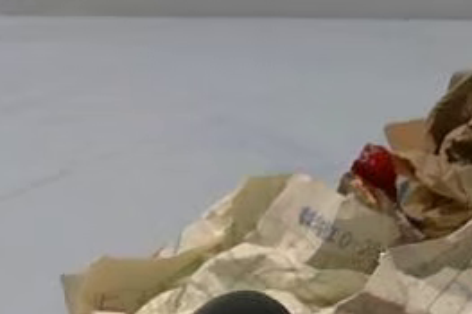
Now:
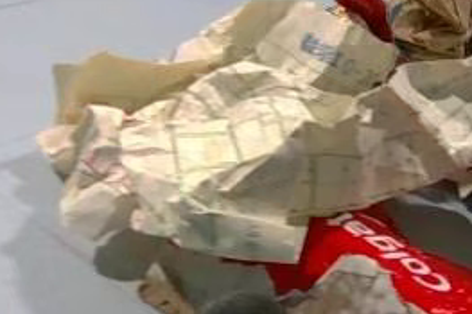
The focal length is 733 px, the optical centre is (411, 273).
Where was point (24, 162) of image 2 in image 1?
out of view
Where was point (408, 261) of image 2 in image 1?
out of view
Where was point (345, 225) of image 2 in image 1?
out of view
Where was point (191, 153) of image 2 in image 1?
out of view
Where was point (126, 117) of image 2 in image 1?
out of view
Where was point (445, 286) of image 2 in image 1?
out of view
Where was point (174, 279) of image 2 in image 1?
out of view
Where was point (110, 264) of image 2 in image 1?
out of view
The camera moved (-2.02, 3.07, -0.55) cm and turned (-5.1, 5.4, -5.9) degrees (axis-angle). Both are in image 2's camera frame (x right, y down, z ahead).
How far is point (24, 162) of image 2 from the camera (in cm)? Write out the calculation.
Match in image 1: out of view, so can't triangulate
Depth ≈ 23.7 cm
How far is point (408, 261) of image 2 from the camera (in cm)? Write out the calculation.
Match in image 1: out of view, so can't triangulate
Depth ≈ 17.6 cm
